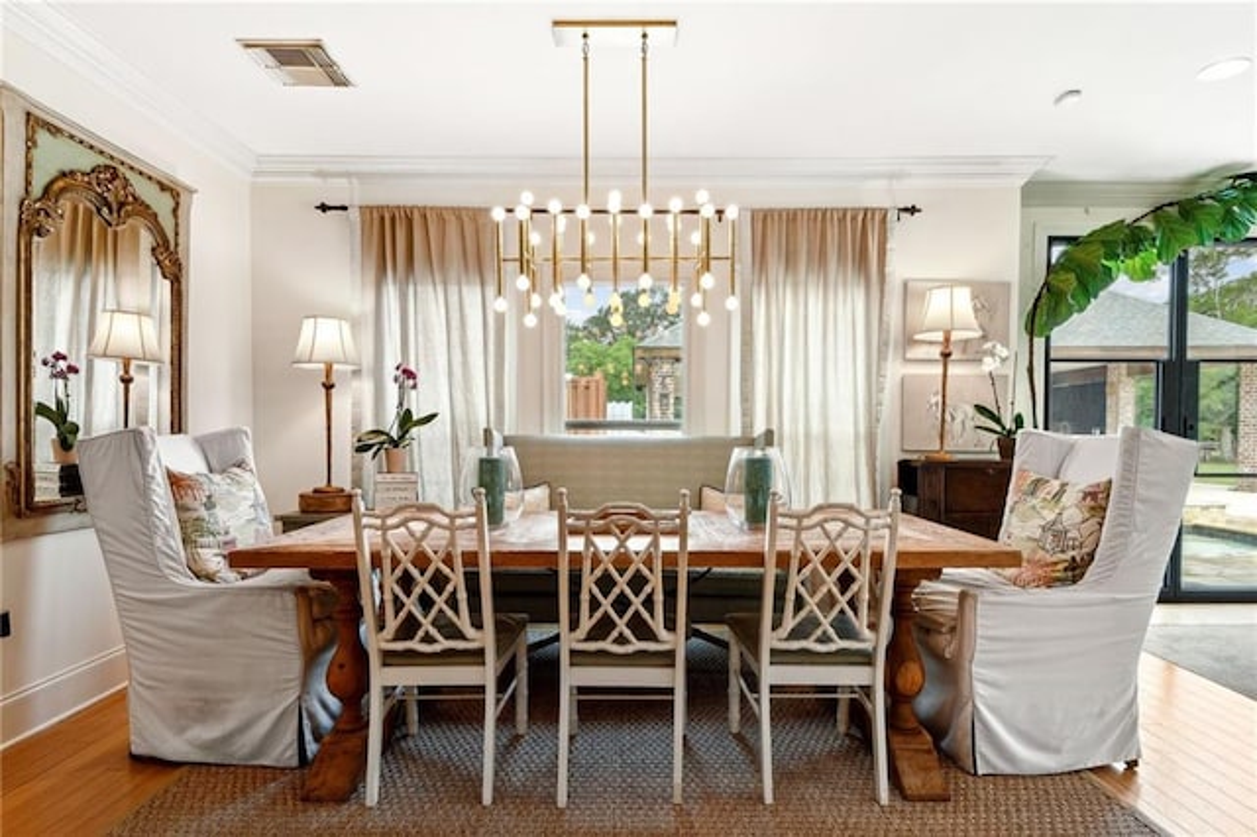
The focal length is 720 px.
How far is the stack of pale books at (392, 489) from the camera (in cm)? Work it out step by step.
Edges: (372, 491), (419, 491)
True size ~ 24.1 cm
Size in pixels = 419 - 372 = 47 px
Depth = focal length * true size / size in pixels = 720 * 24.1 / 47 = 369.2 cm
